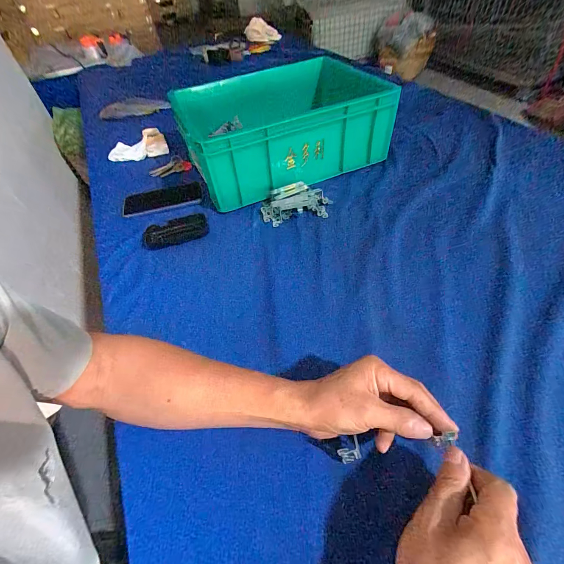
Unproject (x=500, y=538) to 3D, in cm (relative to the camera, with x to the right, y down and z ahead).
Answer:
(14.1, 16.6, 19.9)

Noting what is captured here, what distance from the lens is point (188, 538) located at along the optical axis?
0.308 meters

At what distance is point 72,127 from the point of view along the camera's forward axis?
124.5 centimetres

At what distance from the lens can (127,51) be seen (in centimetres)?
145.3

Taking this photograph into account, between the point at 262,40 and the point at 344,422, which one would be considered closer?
the point at 344,422

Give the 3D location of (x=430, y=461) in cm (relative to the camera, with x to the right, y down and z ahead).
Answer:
(14.3, 17.3, 29.6)

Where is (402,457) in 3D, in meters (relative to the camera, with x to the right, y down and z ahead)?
(0.120, 0.175, 0.306)

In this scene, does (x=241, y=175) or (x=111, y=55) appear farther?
(x=111, y=55)

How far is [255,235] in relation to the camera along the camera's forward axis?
0.582 metres

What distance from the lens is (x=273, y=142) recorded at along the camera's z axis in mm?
572

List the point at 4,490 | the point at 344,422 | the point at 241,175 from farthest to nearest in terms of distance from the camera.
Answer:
1. the point at 241,175
2. the point at 344,422
3. the point at 4,490

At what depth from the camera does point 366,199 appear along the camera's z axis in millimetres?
614

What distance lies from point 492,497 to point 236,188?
54.7cm

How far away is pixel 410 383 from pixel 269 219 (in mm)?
396

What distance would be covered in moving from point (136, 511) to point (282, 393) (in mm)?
199

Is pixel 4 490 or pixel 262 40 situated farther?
pixel 262 40

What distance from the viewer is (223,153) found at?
517 millimetres

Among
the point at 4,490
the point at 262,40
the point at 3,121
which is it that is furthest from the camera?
the point at 262,40

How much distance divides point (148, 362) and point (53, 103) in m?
1.559

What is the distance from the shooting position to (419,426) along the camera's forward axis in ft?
0.908

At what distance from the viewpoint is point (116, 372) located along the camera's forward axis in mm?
320

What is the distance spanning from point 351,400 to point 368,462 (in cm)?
8.9

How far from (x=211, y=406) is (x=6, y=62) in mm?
1664
